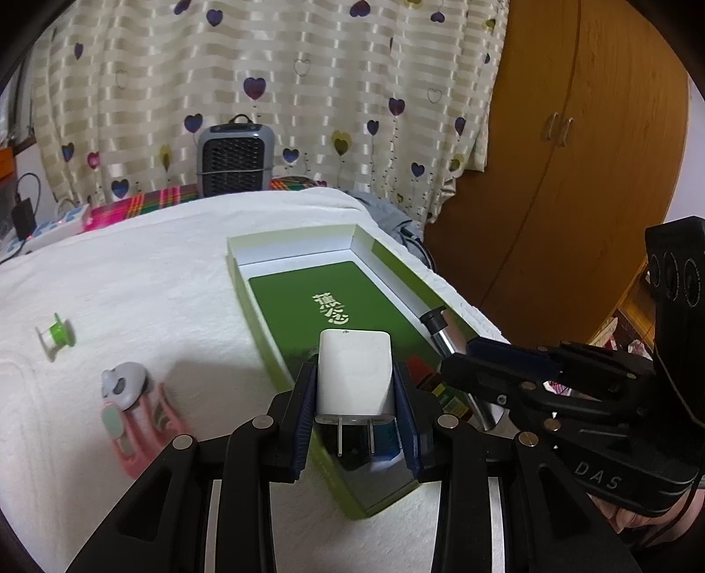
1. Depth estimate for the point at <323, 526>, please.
That's 4.0 inches.
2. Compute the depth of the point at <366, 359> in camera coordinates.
The point at <366, 359> sits about 4.4 inches away.
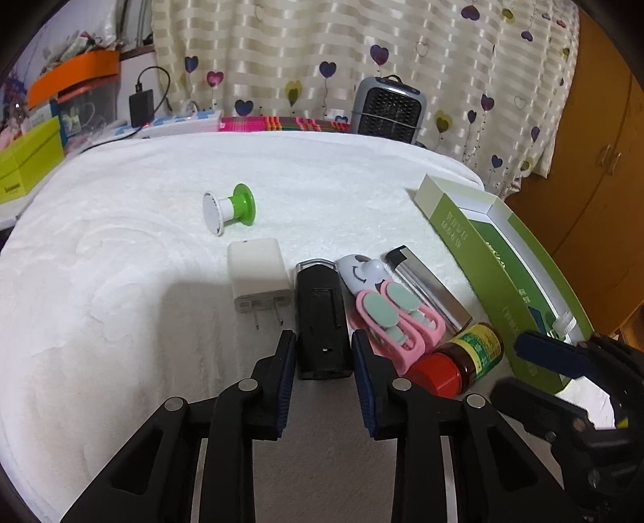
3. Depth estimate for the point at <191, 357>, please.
That's 4.4 inches.
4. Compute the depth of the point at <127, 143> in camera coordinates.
The point at <127, 143> sits about 9.9 inches away.
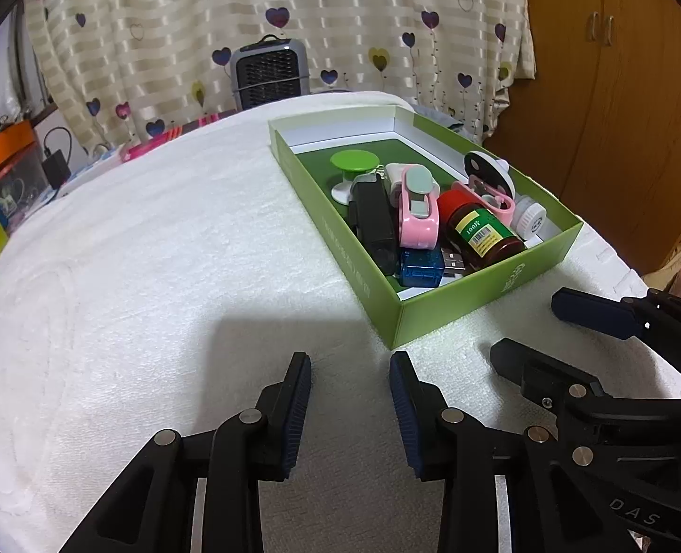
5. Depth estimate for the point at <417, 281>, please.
That's 5.7 inches.
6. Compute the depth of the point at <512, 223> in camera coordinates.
The point at <512, 223> sits about 6.5 inches away.
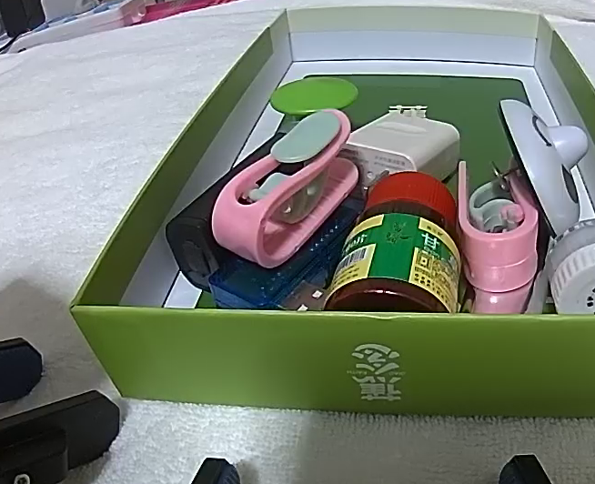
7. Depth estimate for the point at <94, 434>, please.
That's 5.2 inches.
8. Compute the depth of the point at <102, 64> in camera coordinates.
The point at <102, 64> sits about 16.1 inches away.
